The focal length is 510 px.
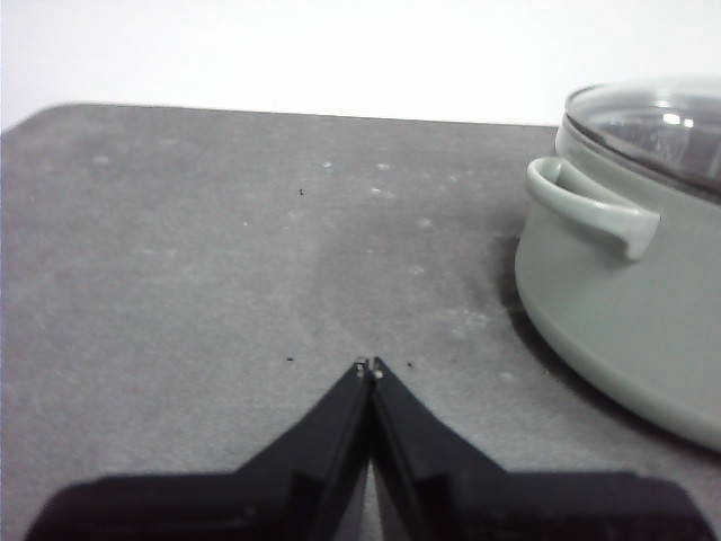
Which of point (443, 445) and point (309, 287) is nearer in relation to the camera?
point (443, 445)

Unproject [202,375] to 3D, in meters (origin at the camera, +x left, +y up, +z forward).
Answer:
(0.094, -0.059, 0.290)

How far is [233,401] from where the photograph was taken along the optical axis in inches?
10.86

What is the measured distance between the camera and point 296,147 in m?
0.625

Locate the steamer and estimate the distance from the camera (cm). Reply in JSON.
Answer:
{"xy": [631, 327], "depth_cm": 25.3}

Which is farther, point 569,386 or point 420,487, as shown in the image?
point 569,386

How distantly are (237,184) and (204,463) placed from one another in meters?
0.331

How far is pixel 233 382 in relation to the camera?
287mm

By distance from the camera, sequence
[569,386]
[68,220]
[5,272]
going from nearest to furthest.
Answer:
[569,386] → [5,272] → [68,220]

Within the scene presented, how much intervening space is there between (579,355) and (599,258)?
62 mm

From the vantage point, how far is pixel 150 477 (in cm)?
5.8

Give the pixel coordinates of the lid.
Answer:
(659,124)

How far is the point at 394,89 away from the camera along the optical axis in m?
0.753

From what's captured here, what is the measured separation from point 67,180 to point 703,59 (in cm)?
87.6

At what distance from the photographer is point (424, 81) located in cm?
75.2

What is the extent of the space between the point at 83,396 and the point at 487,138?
59.8 cm

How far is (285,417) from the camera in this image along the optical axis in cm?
27.0

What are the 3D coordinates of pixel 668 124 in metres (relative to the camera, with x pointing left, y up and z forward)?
(-0.215, 0.105, 0.369)

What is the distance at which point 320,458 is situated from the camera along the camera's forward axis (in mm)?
82
